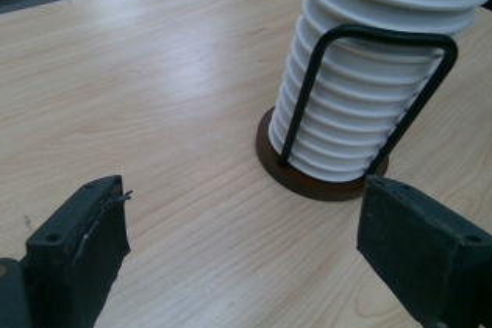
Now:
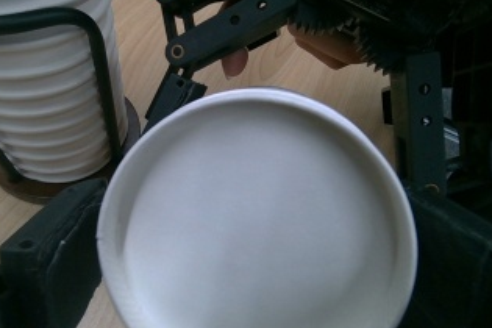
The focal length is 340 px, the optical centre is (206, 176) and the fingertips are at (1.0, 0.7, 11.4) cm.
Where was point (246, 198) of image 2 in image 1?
out of view
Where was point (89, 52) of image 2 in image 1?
[428, 77]
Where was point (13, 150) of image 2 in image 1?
[303, 137]
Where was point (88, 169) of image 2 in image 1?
[342, 176]
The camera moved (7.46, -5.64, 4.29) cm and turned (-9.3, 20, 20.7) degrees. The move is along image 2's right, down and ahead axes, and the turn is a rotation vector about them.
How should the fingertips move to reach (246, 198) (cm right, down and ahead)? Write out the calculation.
In image 1: out of view, so can't triangulate
Depth ≈ 7.4 cm
Right of the camera = (x - centre x) * depth / focal length = (246 - 206) * 7.4 / 340 = 0.9 cm
Down from the camera = (y - centre y) * depth / focal length = (198 - 176) * 7.4 / 340 = 0.5 cm
Offset = (right, down, depth) - fingertips = (0.9, 0.5, 7.4) - (1.0, 0.7, 11.4) = (-0.1, -0.2, -4.0) cm
Between the fingers? maybe
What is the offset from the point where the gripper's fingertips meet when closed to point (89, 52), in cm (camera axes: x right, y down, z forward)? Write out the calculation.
In image 1: (428, 77)
Lens distortion: small
Without the rotation = (428, 77) rotated by (9.3, -20, -20.7) degrees = (244, -18)
Disparity in x = 244 - 89 = 155 px
Pixels from centre = 244 - 206 = 38 px
Depth = (focal length * move right - pixels from centre * move ahead) / disparity = (340 * 7.46 - 38 * 4.29) / 155 = (2536.4 - 163.02) / 155 = 2373.38 / 155 = 15.3 cm
Right of the camera = (x - centre x) * depth / focal length = (89 - 206) * 15.3 / 340 = -5.3 cm
Down from the camera = (y - centre y) * depth / focal length = (52 - 176) * 15.3 / 340 = -5.6 cm
Offset = (right, down, depth) - fingertips = (-5.3, -5.6, 15.3) - (1.0, 0.7, 11.4) = (-6.3, -6.3, 3.9) cm
Between the fingers? no
